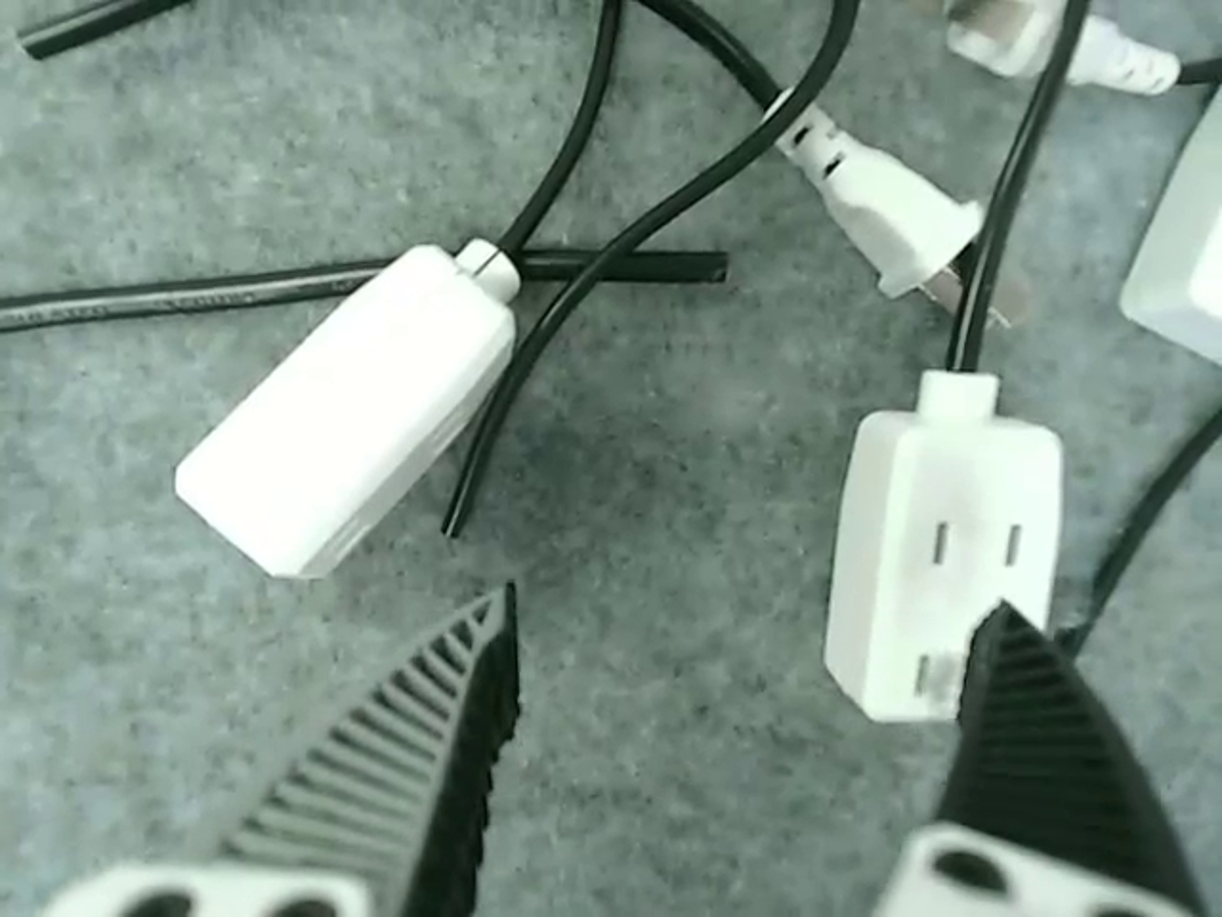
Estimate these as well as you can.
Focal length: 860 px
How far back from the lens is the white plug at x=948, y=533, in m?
0.134 meters
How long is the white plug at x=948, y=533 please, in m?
0.055 meters
